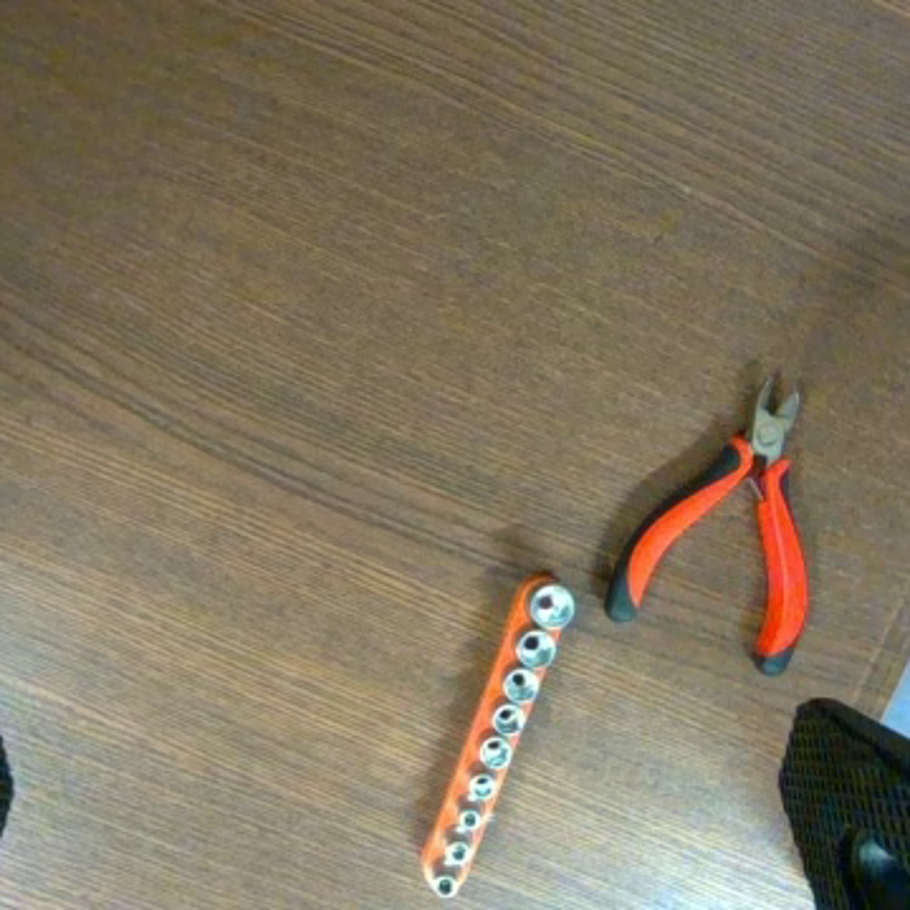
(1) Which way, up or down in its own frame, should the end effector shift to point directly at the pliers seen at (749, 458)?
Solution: For pointing at the pliers seen at (749, 458), the required vertical shift in gripper coordinates is down.
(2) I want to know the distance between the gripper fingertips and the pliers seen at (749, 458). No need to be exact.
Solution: The fingertips are 25 centimeters from the pliers seen at (749, 458).
